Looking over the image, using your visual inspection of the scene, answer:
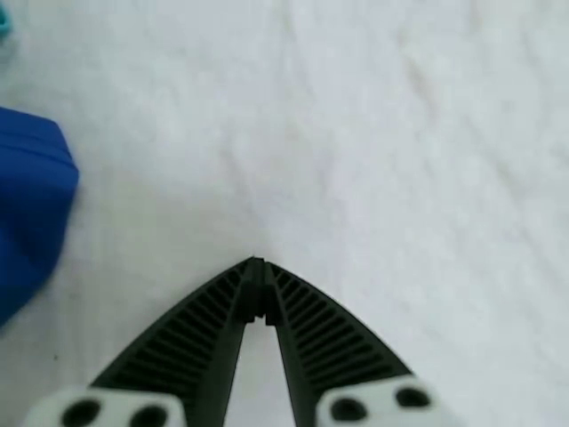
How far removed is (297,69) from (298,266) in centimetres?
5.8

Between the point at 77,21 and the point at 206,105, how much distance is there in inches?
1.69

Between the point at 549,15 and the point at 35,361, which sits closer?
the point at 549,15

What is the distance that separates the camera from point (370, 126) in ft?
0.381

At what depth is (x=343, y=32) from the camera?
0.112 metres

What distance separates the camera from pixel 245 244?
0.405 ft

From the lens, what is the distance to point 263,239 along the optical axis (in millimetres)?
123

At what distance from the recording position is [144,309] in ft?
0.420

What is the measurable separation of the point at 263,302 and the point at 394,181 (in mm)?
52

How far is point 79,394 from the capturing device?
0.072 m

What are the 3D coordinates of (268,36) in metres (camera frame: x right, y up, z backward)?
(-0.004, 0.050, -0.113)

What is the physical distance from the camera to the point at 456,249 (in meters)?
0.121

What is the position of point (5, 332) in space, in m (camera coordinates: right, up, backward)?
(-0.091, -0.039, -0.132)

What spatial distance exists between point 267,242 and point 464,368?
74mm

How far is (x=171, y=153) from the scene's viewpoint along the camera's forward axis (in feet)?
0.393

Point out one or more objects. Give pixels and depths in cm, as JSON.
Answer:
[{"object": "blue shirt", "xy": [27, 214], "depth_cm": 10.7}]
